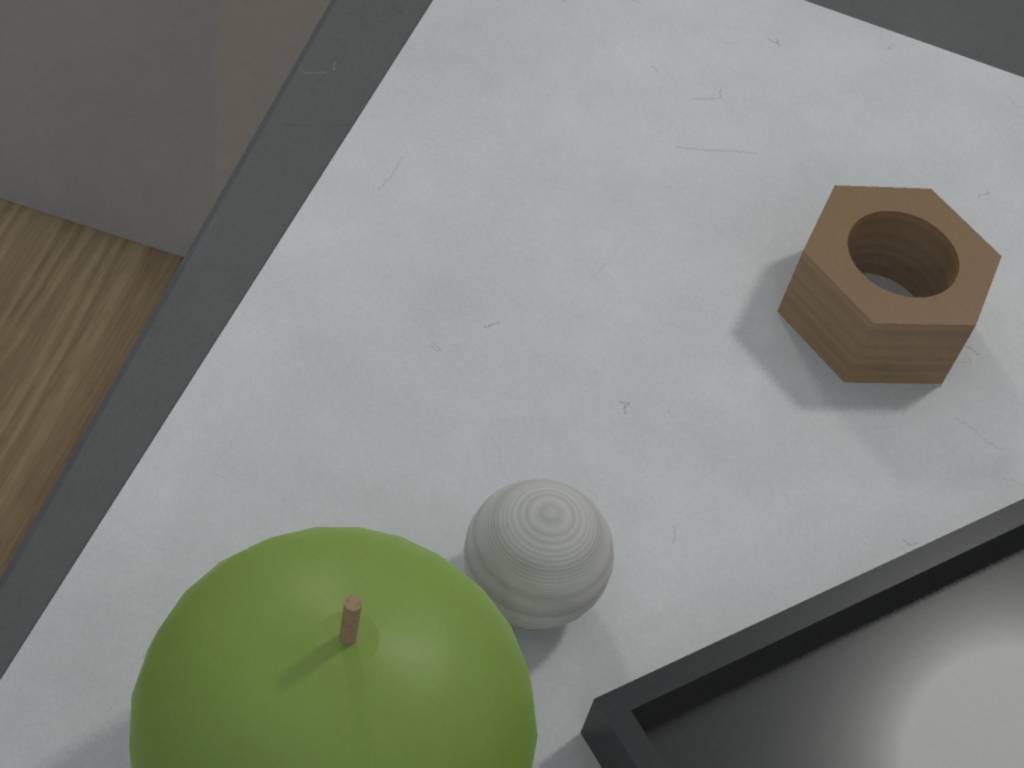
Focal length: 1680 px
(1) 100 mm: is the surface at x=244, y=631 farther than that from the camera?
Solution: Yep.
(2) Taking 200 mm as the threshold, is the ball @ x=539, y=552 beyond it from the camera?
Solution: Yep.
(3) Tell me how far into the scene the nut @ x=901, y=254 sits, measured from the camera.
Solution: 373 mm.
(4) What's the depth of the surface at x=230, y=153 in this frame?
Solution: 1484 mm.
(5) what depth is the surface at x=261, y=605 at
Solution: 244 mm.
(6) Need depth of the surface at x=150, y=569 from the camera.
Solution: 307 mm.
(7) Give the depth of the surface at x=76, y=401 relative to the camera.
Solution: 1446 mm.
